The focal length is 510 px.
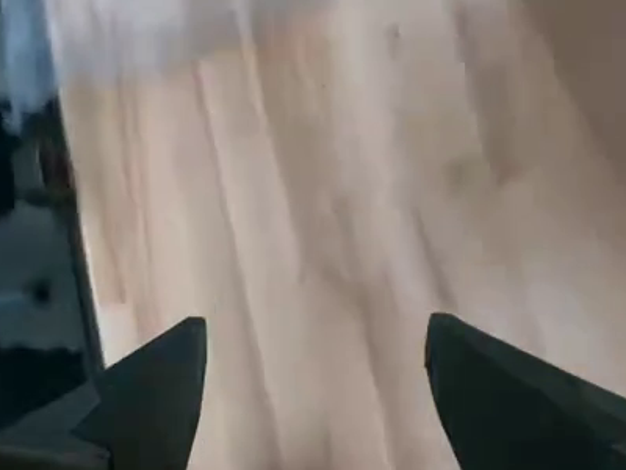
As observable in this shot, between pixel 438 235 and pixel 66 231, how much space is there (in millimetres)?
324

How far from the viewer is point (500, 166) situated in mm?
408

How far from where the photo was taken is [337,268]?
0.408m

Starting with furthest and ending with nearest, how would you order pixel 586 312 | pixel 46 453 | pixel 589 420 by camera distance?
pixel 586 312 > pixel 589 420 > pixel 46 453

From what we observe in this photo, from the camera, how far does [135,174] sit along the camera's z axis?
1.441 ft

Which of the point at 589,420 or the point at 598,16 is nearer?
the point at 589,420

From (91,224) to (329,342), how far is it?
0.765 ft

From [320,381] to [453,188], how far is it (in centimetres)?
18.3

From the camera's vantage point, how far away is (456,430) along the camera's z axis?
0.093 meters

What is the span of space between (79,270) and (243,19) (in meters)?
0.266

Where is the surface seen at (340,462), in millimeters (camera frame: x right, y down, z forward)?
(20, 173, 384)

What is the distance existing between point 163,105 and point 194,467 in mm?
310

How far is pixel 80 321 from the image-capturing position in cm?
43.1

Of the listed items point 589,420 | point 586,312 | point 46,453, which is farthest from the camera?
point 586,312

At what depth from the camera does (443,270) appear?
0.400 m

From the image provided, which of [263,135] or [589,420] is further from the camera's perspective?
[263,135]

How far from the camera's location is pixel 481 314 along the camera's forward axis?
392 millimetres

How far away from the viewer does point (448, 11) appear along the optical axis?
431mm

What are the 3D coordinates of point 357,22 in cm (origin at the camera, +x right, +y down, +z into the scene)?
(3.6, -18.0, 43.8)

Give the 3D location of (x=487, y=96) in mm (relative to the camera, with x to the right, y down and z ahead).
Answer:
(136, -109, 418)

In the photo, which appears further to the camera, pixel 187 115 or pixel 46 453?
pixel 187 115

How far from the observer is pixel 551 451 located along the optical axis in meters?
0.069

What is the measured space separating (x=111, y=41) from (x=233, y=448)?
37.8cm
